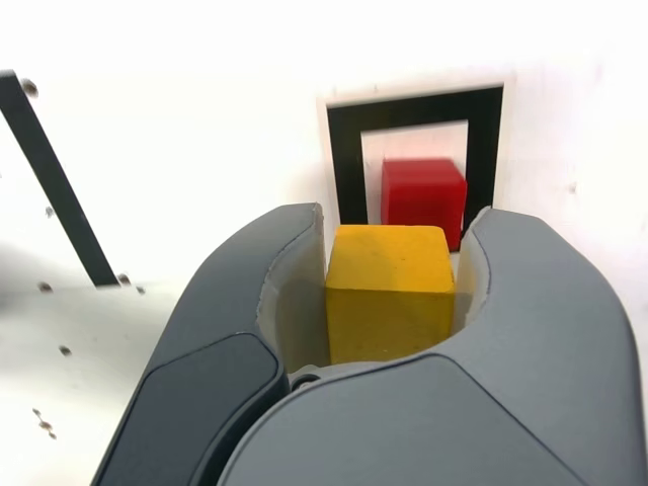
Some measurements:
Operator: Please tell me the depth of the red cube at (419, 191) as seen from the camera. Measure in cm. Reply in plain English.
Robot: The distance between the lens and the red cube at (419, 191) is 20.4cm.
